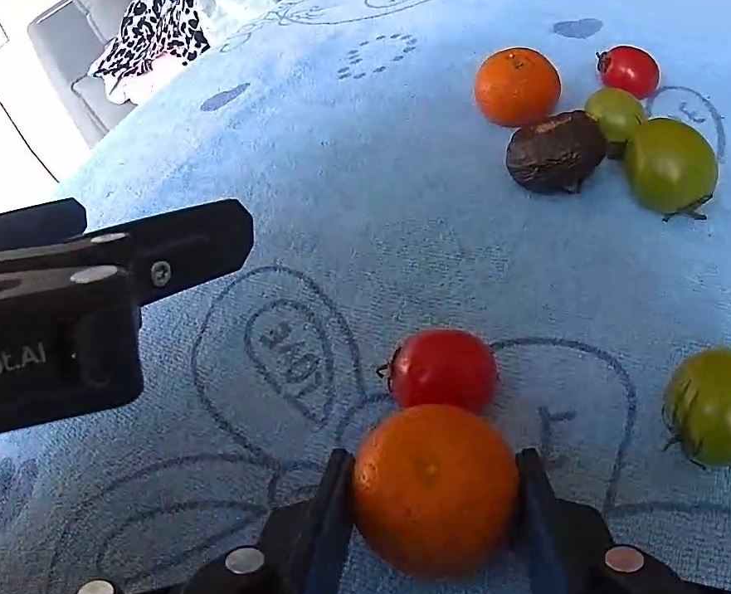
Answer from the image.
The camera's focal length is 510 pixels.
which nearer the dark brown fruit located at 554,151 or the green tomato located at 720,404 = The green tomato.
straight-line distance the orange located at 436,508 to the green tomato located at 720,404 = 69 millimetres.
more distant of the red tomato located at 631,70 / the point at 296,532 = The red tomato located at 631,70.
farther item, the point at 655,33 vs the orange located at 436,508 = The point at 655,33.
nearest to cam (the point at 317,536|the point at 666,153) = The point at 317,536.
